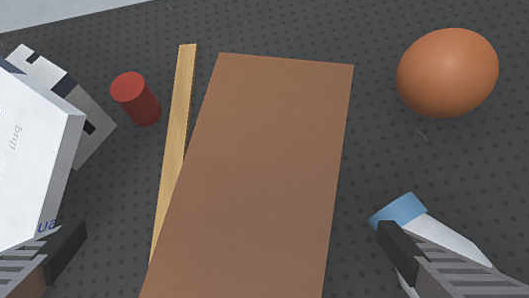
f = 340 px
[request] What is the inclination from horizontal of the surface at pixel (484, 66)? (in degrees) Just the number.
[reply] 36
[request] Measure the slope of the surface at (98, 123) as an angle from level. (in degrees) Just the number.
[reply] 90
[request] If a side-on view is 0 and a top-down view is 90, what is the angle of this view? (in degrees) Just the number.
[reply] 64
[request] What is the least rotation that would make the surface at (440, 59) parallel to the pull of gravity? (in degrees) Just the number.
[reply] 60
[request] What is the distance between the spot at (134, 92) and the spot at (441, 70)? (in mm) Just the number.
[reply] 198
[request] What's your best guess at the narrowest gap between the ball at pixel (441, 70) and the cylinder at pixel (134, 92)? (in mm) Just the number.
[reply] 174
